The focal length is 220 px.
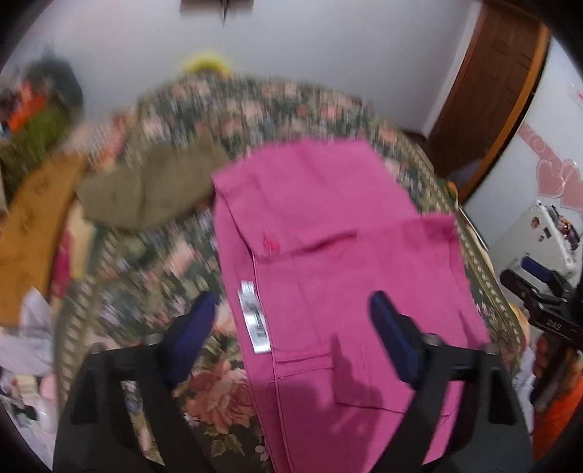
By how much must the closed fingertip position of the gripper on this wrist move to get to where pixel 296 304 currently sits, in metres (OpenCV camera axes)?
(0.004, 0.028, 0.062)

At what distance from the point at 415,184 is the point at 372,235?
0.787 ft

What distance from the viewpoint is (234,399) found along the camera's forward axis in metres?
0.13

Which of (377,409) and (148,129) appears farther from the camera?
(148,129)

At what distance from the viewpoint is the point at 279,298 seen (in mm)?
193

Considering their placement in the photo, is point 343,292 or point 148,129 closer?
point 343,292

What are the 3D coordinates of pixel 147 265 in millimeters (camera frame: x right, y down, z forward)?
(-218, 47, 283)

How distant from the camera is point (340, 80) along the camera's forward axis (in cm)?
133.1

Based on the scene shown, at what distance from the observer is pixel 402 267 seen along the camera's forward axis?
257 mm

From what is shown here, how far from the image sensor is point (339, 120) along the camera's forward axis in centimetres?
50.3

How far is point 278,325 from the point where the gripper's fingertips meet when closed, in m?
0.06

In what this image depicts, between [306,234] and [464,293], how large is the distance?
0.838 ft

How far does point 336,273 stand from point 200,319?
0.17 m

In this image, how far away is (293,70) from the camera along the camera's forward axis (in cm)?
119.7

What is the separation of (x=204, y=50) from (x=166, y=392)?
1.49m

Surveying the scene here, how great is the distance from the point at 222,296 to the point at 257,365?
0.07 meters

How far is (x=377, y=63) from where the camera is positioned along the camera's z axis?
48.93 inches

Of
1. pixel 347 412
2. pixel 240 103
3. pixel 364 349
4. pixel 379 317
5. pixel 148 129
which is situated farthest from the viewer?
pixel 240 103

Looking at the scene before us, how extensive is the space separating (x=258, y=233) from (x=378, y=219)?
16.8 cm

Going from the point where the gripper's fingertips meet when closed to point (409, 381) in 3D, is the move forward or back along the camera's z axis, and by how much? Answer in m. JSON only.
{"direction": "back", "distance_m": 0.071}

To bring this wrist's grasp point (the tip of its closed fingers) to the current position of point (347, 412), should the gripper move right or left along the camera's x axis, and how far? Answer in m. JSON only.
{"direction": "right", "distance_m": 0.040}

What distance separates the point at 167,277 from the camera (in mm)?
230

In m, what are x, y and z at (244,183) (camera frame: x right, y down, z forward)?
(-0.061, -0.064, 0.276)

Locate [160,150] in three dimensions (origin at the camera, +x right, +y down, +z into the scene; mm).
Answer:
(-284, -182, 398)

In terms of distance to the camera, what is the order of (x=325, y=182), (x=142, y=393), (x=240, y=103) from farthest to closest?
1. (x=240, y=103)
2. (x=325, y=182)
3. (x=142, y=393)

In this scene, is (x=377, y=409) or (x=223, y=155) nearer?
(x=377, y=409)

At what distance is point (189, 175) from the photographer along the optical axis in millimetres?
363
